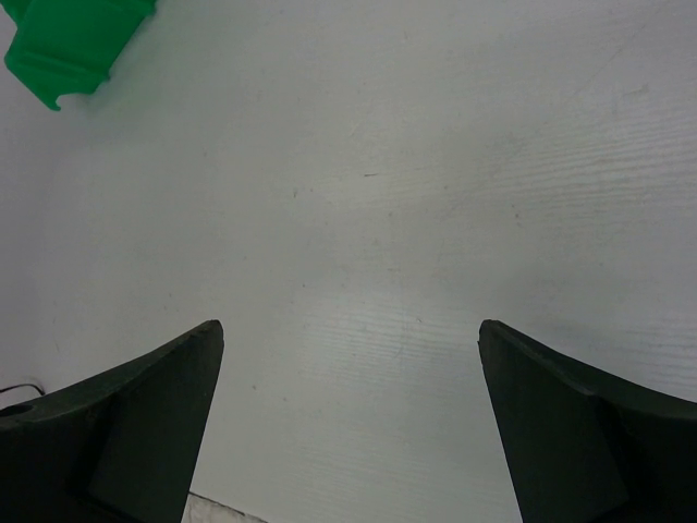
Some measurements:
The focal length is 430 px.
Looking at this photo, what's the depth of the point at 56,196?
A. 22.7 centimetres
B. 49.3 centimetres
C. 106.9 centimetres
B
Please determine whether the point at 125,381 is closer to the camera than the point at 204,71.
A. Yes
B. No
A
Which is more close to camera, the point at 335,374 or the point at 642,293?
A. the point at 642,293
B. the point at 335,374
A
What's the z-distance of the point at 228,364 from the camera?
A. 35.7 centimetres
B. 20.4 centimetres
A
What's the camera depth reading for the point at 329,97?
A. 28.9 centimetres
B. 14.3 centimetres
A
